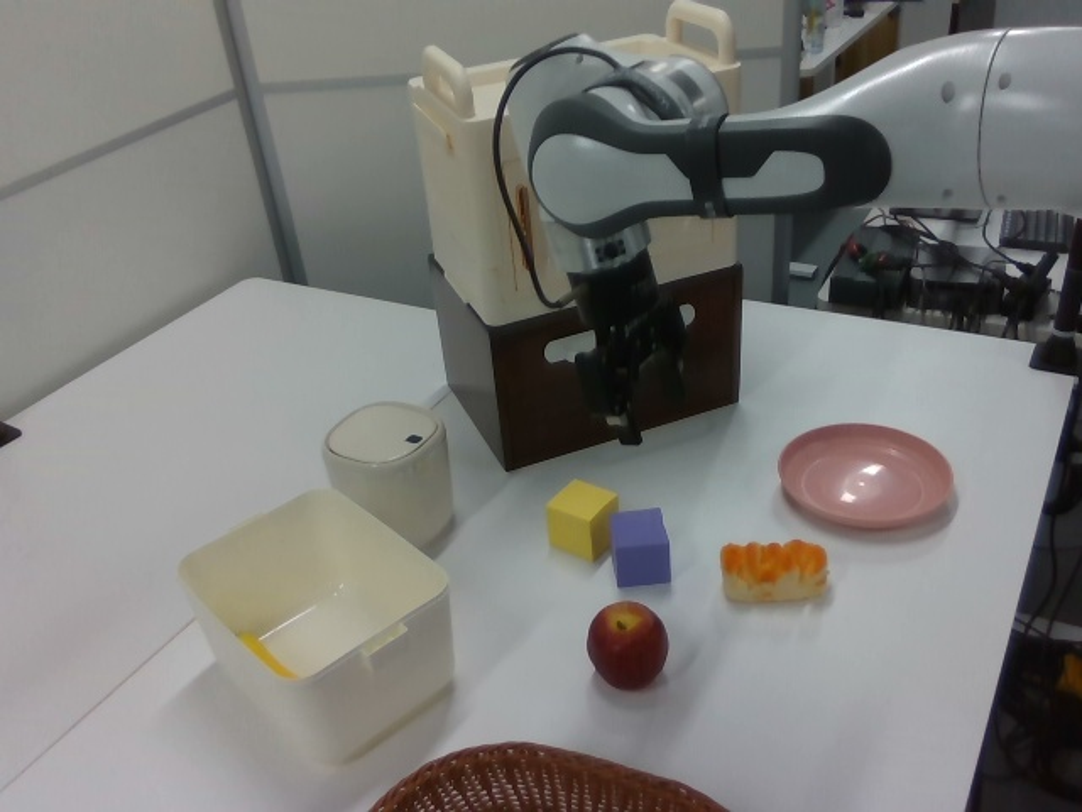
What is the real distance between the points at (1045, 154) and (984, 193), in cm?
4.6
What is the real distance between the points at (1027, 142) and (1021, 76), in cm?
3.8
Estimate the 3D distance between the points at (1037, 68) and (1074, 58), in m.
0.02
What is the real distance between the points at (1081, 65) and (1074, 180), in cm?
6.4
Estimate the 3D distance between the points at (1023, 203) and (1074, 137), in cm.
5.7
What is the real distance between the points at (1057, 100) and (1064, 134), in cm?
1.9
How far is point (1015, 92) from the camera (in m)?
0.60
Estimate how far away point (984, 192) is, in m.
0.64
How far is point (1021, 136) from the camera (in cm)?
59.9
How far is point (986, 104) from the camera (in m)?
0.61
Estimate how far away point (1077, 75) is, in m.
0.58
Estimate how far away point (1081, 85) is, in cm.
58.0
